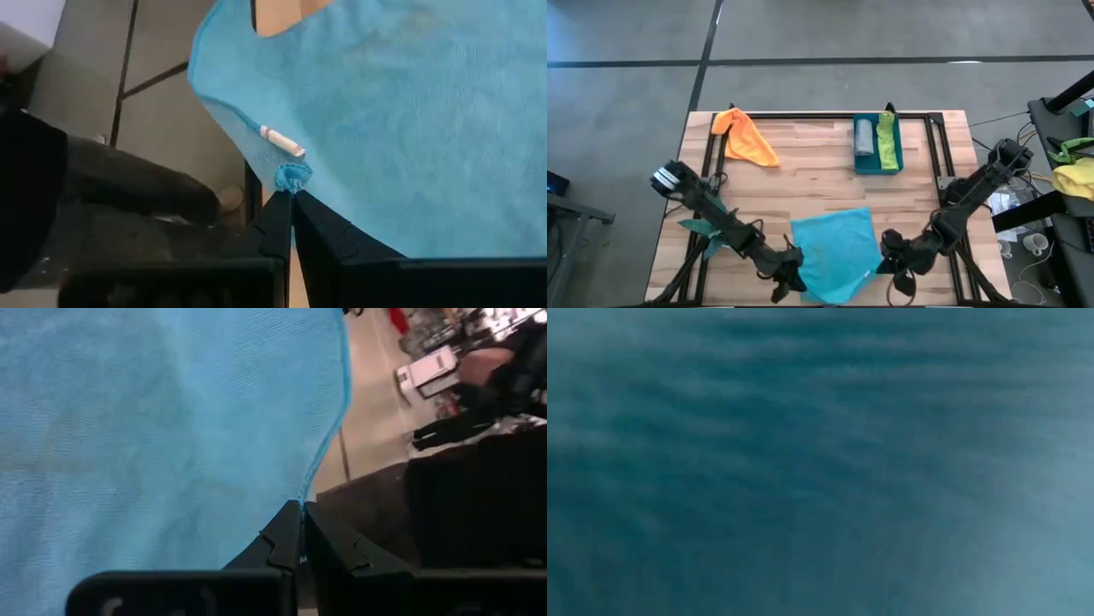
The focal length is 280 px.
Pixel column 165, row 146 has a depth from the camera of 1.42 m.
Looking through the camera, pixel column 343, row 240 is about 0.07 m away.
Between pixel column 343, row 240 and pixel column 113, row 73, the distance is 2.28 m.
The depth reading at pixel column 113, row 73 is 1.95 m.
